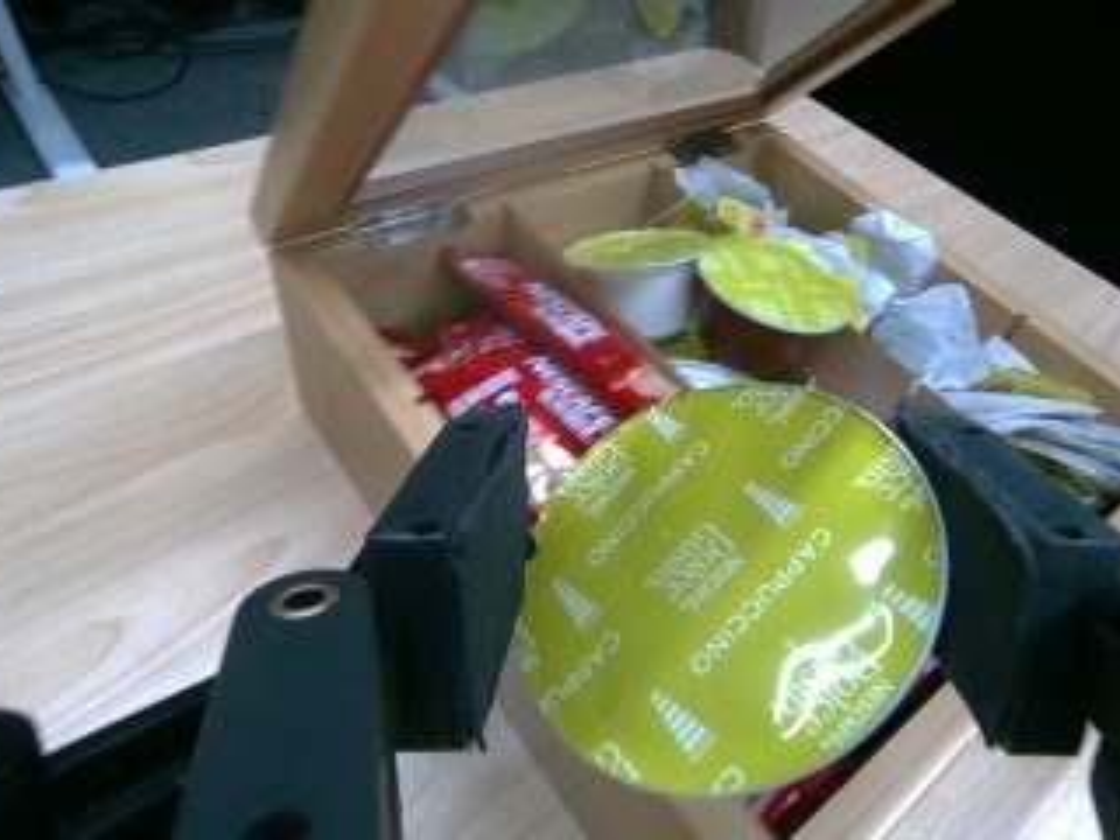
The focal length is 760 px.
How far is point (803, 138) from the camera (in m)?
0.509
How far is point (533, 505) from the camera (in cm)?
18.8
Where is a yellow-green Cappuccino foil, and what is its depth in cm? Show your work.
Position in the image: (740, 568)
Edges: (530, 589), (943, 589)
Span in pixels = 943 - 530 = 413 px
Real span ≈ 4.6 cm
Distance from the camera = focal length * real span / span in pixels = 760 * 4.6 / 413 = 8.5 cm
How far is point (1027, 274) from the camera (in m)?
0.445
